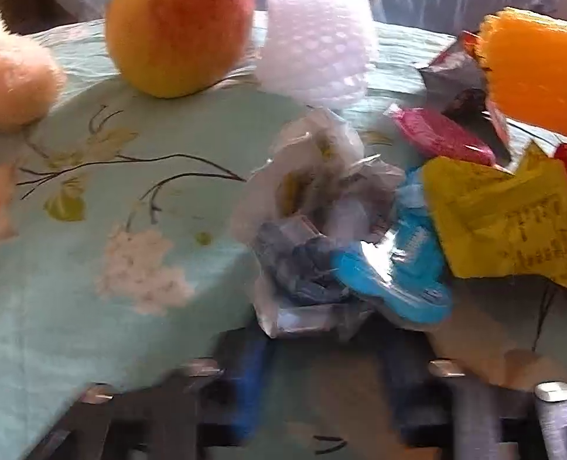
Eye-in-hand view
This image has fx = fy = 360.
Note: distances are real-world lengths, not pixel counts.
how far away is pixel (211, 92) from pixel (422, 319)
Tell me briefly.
About 168 millimeters apart.

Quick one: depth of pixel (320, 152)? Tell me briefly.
Approximately 108 millimeters.

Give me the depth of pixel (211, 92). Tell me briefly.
Looks like 197 millimeters.

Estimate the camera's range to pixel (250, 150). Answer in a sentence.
Pixel (250, 150) sits about 172 millimeters away.

